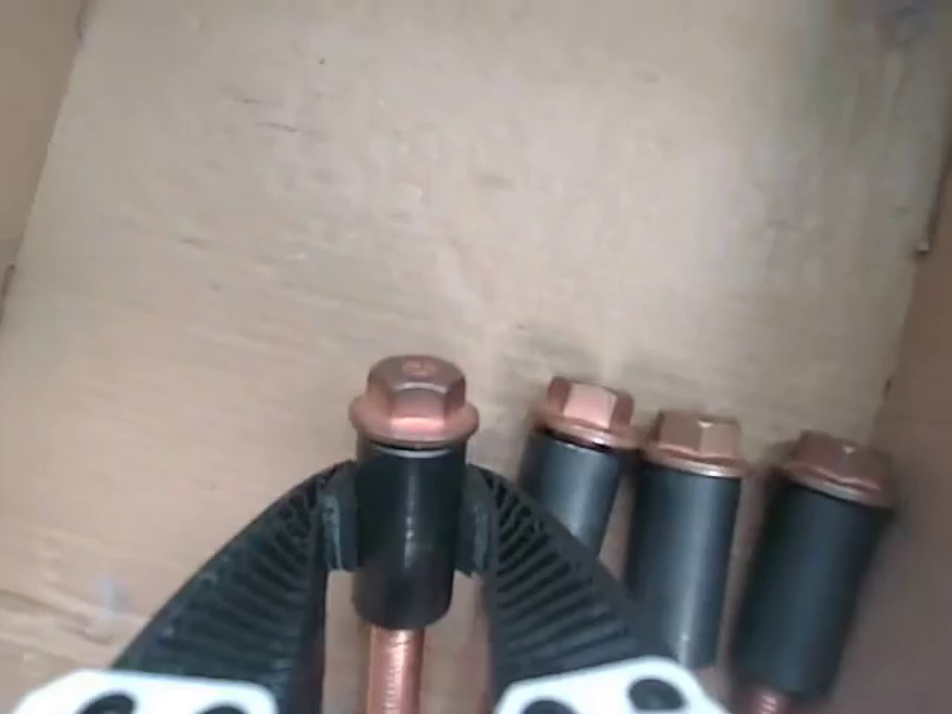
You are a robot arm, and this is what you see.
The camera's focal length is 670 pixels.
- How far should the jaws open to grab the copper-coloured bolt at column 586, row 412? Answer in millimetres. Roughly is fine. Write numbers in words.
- Twelve millimetres
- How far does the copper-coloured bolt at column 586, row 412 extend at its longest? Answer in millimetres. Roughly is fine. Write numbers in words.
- Eighteen millimetres
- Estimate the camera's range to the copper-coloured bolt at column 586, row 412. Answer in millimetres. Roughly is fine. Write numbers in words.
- One hundred thirty millimetres
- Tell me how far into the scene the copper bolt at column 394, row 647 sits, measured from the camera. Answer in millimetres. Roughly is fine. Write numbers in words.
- One hundred twenty millimetres
